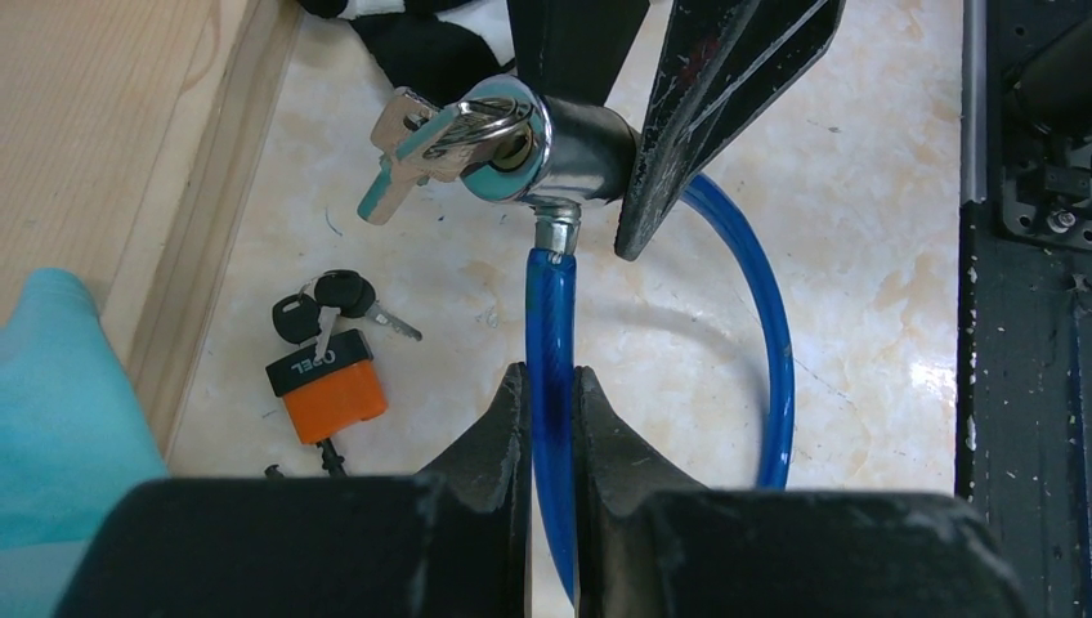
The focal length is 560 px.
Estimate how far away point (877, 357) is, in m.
0.314
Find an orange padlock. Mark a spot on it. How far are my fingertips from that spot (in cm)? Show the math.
Where the fingertips would meet: at (555, 381), depth ≈ 14.9 cm
Orange padlock: at (327, 386), depth ≈ 25.8 cm
Ahead = object depth - fingertip depth = 25.8 - 14.9 = 10.9 cm
Right of the fingertips ≈ -10.6 cm
Down from the fingertips ≈ 1.7 cm
Straight-line distance = sqrt(ahead^2 + right^2 + down^2) = sqrt(10.9^2 + (-10.6)^2 + 1.7^2) = 15.3 cm
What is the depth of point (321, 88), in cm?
31.9
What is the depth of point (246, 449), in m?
0.268
